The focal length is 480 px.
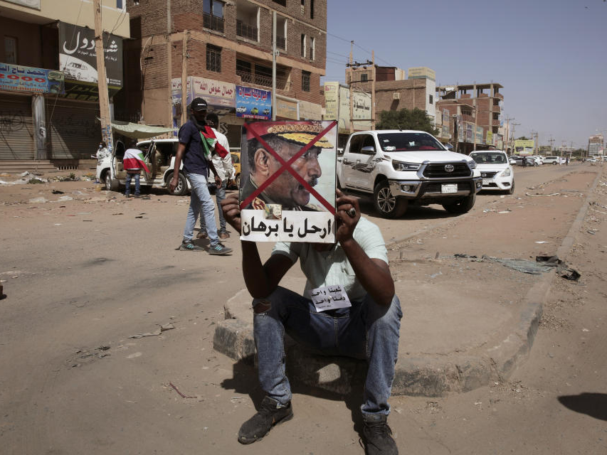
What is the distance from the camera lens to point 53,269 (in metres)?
5.52

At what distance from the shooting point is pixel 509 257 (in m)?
6.44

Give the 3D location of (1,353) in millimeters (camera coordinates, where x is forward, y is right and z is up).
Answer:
(3224, -2022, -846)

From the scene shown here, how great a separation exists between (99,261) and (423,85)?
56.0 m

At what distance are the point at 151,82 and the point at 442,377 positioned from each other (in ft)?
93.6

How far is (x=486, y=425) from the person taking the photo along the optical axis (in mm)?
2516

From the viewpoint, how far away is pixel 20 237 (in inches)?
293

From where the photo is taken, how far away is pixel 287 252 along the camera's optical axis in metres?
2.53

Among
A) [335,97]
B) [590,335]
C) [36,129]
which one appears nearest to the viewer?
[590,335]

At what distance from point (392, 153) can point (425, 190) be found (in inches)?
45.3

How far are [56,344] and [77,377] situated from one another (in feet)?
2.06

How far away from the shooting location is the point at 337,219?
84.4 inches

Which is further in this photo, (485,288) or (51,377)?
(485,288)

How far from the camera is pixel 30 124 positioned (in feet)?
73.0

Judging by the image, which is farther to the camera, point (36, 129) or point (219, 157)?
point (36, 129)

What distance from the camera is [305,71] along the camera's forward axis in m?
36.0

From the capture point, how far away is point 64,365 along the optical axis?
10.1 feet

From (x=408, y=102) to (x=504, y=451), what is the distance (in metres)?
59.3

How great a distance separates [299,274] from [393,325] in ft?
10.6

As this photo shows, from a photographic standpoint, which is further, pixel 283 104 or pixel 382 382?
pixel 283 104

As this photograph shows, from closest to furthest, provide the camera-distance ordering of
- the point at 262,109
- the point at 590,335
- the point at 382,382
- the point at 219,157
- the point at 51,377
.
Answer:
the point at 382,382 → the point at 51,377 → the point at 590,335 → the point at 219,157 → the point at 262,109

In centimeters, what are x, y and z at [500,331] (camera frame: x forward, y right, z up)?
(332, 135, -71)

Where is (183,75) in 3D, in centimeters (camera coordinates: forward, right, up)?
(2462, -614, 779)
